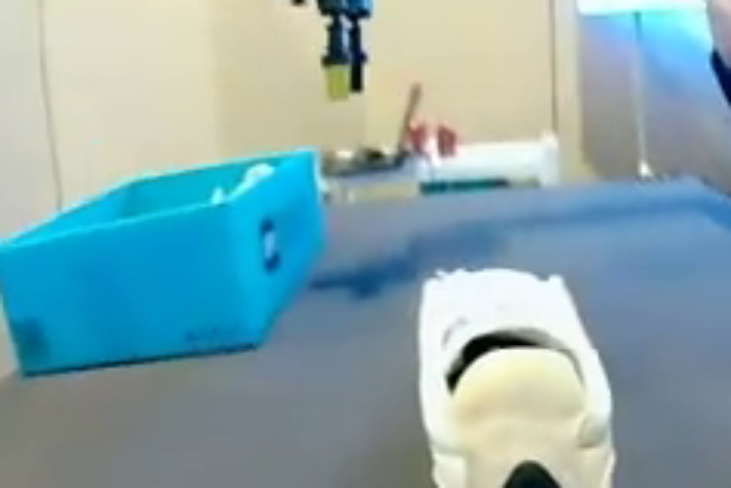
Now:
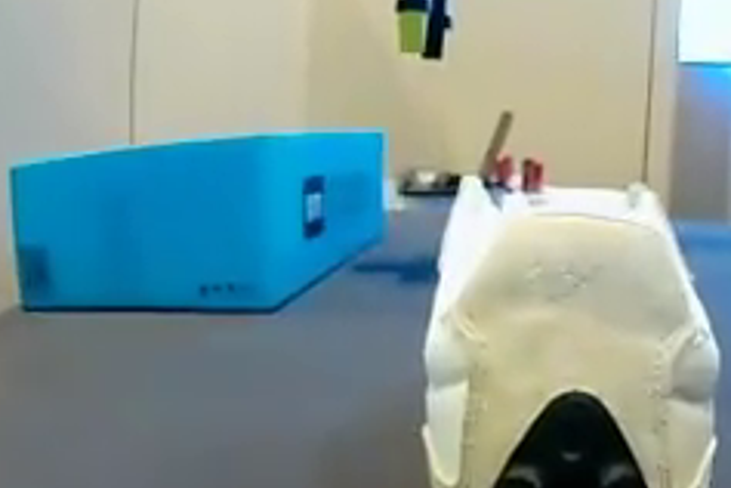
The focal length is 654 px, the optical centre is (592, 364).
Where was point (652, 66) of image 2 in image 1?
[553, 21]
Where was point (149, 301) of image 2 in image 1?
[142, 353]
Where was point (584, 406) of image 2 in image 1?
[532, 467]
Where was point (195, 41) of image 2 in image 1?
[103, 51]
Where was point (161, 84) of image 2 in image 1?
[75, 105]
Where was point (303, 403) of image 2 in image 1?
[312, 435]
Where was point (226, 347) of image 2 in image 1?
[228, 390]
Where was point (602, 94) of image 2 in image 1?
[507, 50]
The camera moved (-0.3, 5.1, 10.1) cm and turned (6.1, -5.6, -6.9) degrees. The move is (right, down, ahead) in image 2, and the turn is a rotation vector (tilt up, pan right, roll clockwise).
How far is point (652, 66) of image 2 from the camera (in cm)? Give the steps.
Same point in image 1: (553, 21)
Lens distortion: too large to triangulate
Depth ≈ 227.4 cm
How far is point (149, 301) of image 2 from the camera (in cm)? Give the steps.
Same point in image 1: (142, 353)
Lens distortion: too large to triangulate
Depth ≈ 46.0 cm
